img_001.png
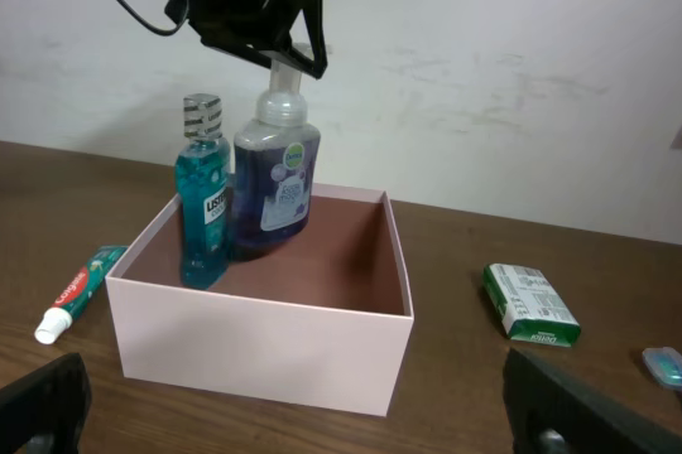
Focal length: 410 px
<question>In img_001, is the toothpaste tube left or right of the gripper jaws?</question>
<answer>Left</answer>
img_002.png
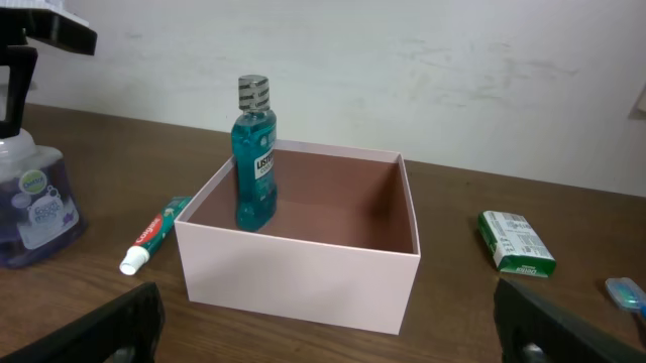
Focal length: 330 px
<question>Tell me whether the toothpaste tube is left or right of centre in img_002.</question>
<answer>Left</answer>
